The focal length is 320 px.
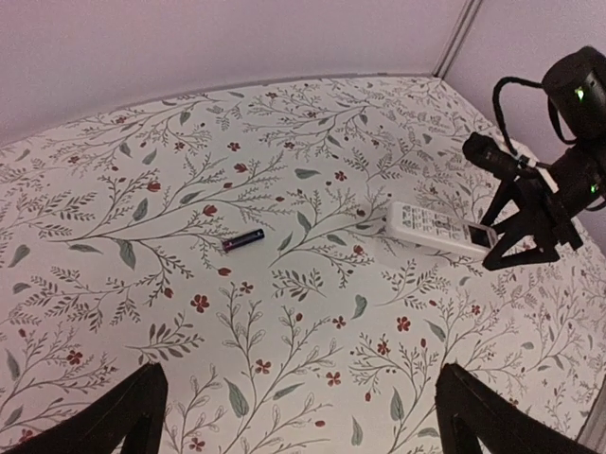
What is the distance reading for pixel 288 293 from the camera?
11.82 inches

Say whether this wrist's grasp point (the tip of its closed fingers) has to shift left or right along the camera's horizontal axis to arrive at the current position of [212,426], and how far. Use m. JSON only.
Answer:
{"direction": "left", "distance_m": 0.070}

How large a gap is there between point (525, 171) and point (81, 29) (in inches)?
21.62

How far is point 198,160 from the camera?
0.377m

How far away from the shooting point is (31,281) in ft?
0.786

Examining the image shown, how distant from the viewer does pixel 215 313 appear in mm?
273

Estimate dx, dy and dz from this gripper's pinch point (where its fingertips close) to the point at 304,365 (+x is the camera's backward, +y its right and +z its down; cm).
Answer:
(-16.9, 0.3, 7.2)

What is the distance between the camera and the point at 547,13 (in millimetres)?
466

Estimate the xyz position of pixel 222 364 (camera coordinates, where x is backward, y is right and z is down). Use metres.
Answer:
(-0.247, -0.065, 0.119)

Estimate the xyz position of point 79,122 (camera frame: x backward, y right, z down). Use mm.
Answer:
(-375, -318, -143)

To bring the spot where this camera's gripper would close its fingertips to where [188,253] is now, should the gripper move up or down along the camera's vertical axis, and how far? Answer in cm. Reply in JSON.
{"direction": "up", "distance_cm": 2.2}

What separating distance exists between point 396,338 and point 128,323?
0.250 meters

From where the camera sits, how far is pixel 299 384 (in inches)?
9.87

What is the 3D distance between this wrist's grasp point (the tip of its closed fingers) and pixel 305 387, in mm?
180

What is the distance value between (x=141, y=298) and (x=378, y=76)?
2.139 ft

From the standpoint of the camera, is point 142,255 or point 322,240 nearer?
point 142,255

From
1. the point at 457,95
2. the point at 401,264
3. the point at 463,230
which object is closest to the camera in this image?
the point at 463,230

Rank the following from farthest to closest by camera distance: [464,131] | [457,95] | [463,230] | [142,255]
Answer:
[457,95] > [464,131] > [463,230] > [142,255]

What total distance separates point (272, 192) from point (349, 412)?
9.71 inches

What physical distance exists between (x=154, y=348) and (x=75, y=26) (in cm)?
40.4

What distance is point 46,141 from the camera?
1.129ft

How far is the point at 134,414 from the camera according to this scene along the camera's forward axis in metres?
0.072

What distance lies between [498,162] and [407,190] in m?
0.184

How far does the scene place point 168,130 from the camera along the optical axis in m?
0.399

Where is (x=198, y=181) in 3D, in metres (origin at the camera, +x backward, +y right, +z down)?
(-0.358, -0.117, -0.047)

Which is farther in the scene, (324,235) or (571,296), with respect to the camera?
(571,296)

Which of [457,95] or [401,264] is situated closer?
[401,264]
